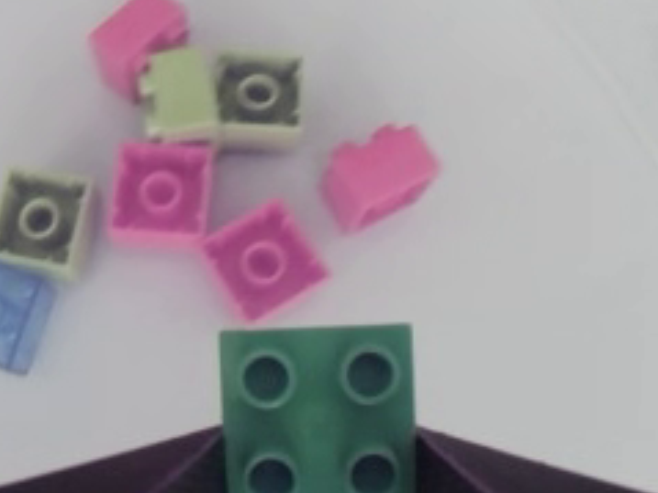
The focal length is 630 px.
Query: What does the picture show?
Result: A dark gripper holds a green studded toy brick above a pale surface scattered with pink, light green and blue bricks.
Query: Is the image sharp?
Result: No, it's soft and slightly blurry
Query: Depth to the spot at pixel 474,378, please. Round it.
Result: ~22 cm
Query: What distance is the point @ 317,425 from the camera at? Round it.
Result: ~9 cm
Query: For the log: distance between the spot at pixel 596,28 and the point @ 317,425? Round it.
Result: ~26 cm
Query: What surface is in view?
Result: A plain, pale whitish surface
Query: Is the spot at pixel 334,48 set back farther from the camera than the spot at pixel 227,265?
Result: yes
